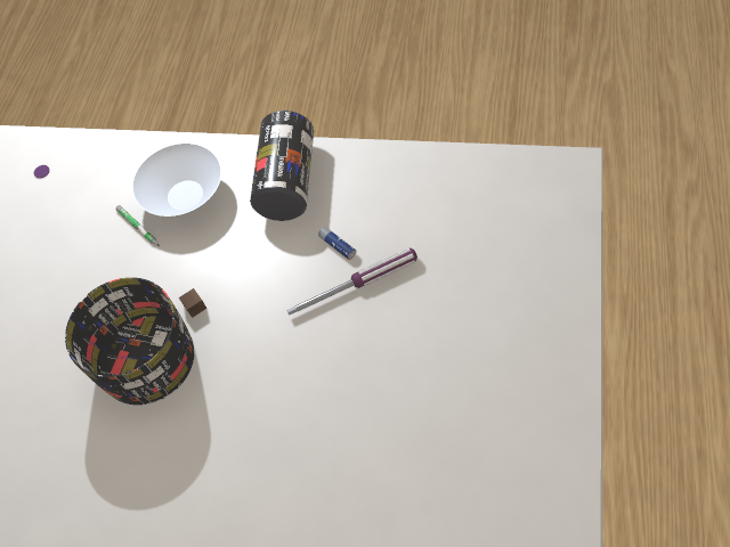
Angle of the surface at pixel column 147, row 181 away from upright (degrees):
42
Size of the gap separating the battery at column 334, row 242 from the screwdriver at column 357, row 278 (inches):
1
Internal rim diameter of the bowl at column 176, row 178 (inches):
4
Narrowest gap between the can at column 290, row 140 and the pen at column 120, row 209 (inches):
5
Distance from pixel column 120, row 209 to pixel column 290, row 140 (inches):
9
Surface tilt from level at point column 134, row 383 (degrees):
89
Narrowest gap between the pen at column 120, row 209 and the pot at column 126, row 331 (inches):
4
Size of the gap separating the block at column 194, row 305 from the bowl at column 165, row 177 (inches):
4
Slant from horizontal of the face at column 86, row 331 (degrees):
89
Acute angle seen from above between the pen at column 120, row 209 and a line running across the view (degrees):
45
